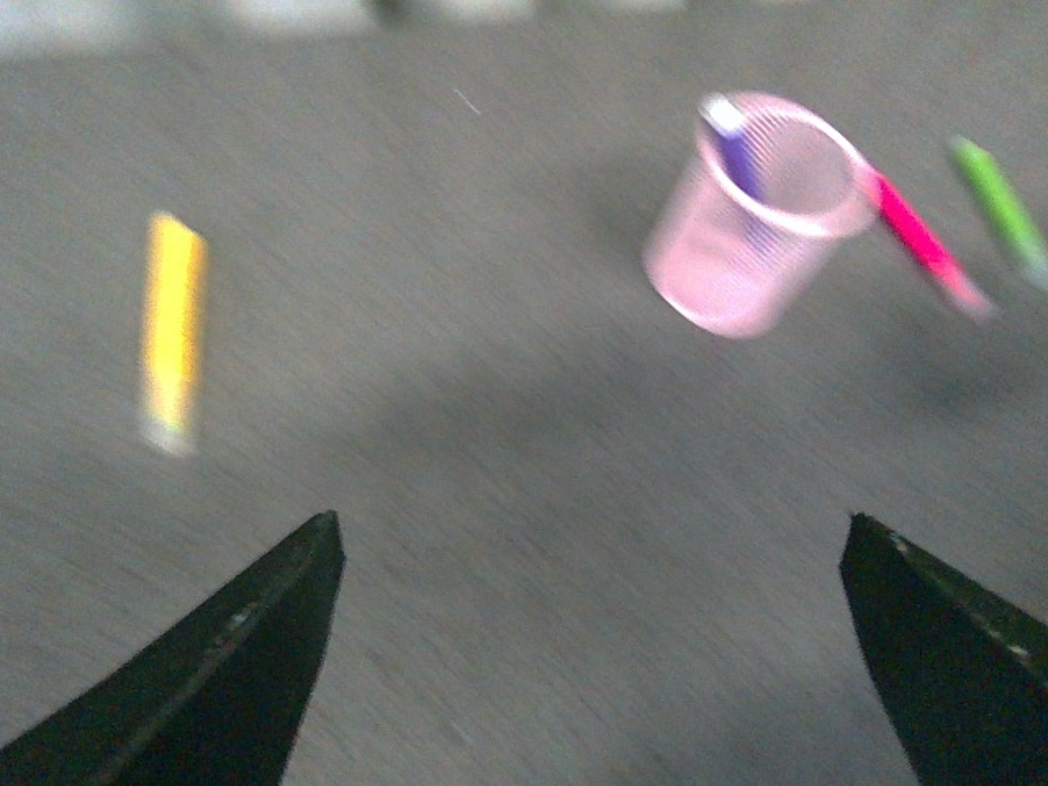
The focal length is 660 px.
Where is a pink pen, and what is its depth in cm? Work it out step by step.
Position in the image: (901, 216)
Opposite edges: (877, 191), (985, 318)
Span in pixels = √((985 - 877)² + (318 - 191)²) = 167 px
Physical span ≈ 11.7 cm
Distance from the camera = focal length · physical span / span in pixels = 660 · 11.7 / 167 = 46.2 cm
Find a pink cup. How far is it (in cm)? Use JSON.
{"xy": [729, 257], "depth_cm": 34.7}
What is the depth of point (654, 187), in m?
0.445
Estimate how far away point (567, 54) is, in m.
0.505
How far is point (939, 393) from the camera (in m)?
0.394
